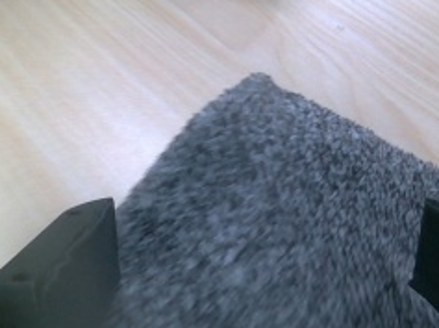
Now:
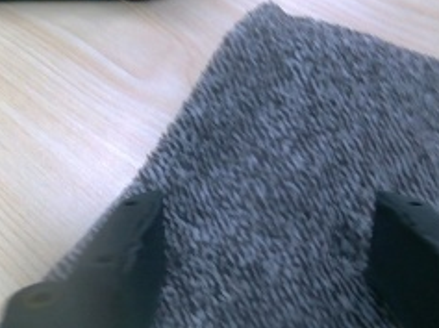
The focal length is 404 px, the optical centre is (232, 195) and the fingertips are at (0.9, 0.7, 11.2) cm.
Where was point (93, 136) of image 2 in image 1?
[188, 94]
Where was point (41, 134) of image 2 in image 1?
[142, 87]
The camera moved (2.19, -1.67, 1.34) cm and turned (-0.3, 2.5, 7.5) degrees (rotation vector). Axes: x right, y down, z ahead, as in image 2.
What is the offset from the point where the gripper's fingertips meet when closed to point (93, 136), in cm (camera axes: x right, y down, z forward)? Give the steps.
Same point in image 1: (188, 94)
Lens distortion: small
With the camera's turn undone = (188, 94) rotated by (0.3, -2.5, -7.5) degrees = (157, 99)
Shift in x = 157 - 93 = 64 px
Pixels from centre = 157 - 232 = -75 px
Depth = (focal length * move right - pixels from centre * move ahead) / shift = (404 * 2.19 - (-75) * 1.34) / 64 = (884.76 - (-100.5)) / 64 = 985.26 / 64 = 15.4 cm
Right of the camera = (x - centre x) * depth / focal length = (93 - 232) * 15.4 / 404 = -5.3 cm
Down from the camera = (y - centre y) * depth / focal length = (136 - 195) * 15.4 / 404 = -2.2 cm
From the fingertips = (right, down, depth) - fingertips = (-5.3, -2.2, 15.4) - (0.9, 0.7, 11.2) = (-6.2, -2.9, 4.2) cm
Between the fingers? no
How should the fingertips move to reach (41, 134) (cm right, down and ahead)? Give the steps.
Same point in image 1: (142, 87)
Lens distortion: small
With the camera's turn undone = (142, 87) rotated by (0.3, -2.5, -7.5) degrees = (110, 97)
Shift in x = 110 - 41 = 69 px
Pixels from centre = 110 - 232 = -122 px
Depth = (focal length * move right - pixels from centre * move ahead) / shift = (404 * 2.19 - (-122) * 1.34) / 69 = (884.76 - (-163.48)) / 69 = 1048.24 / 69 = 15.2 cm
Right of the camera = (x - centre x) * depth / focal length = (41 - 232) * 15.2 / 404 = -7.2 cm
Down from the camera = (y - centre y) * depth / focal length = (134 - 195) * 15.2 / 404 = -2.3 cm
From the fingertips = (right, down, depth) - fingertips = (-7.2, -2.3, 15.2) - (0.9, 0.7, 11.2) = (-8.1, -3.0, 4.0) cm
Between the fingers? no
